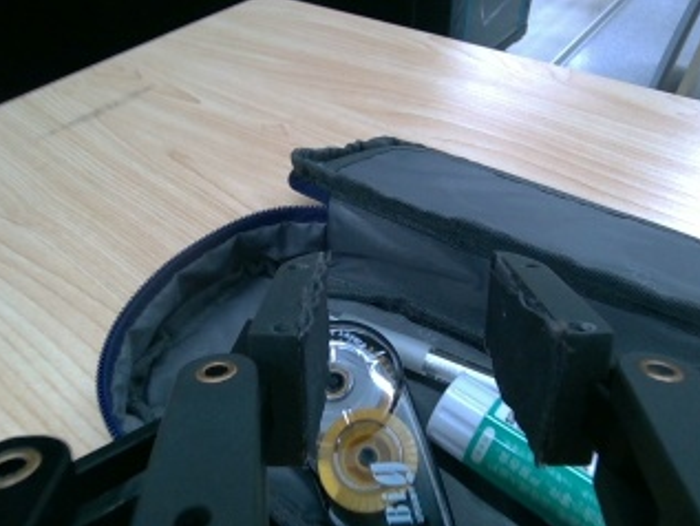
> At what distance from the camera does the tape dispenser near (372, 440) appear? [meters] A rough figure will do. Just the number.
0.15
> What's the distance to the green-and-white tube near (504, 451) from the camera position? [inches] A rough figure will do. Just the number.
5
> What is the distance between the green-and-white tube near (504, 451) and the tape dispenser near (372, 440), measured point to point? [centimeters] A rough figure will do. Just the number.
4
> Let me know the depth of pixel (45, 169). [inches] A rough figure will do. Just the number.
12
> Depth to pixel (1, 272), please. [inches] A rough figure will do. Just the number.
10
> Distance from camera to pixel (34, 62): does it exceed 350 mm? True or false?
true
